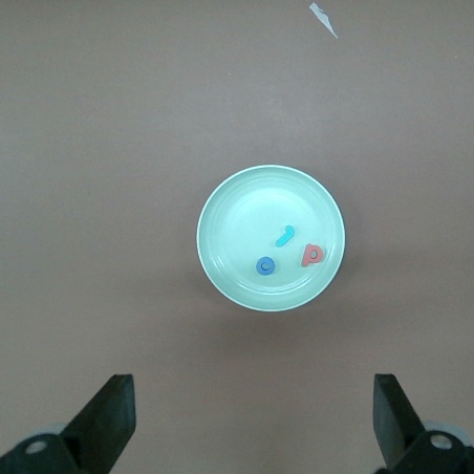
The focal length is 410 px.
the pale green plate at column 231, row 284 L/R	Left.
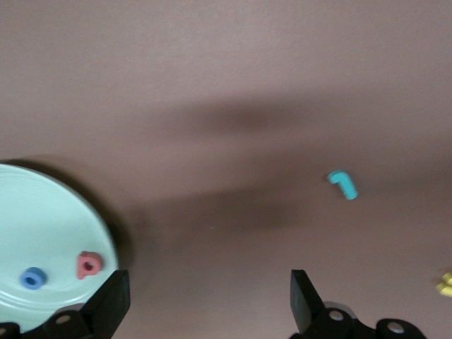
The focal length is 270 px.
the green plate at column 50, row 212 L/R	Left.
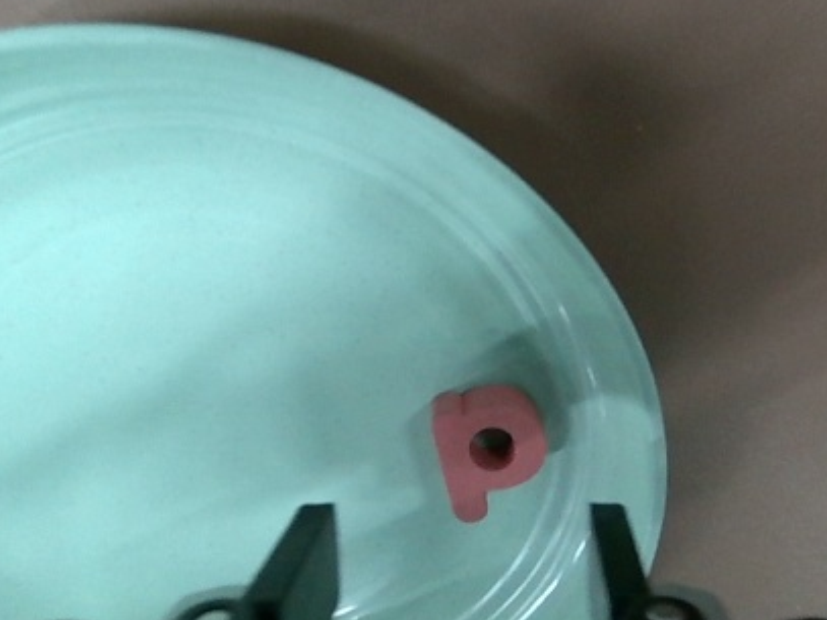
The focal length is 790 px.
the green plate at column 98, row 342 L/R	Left.
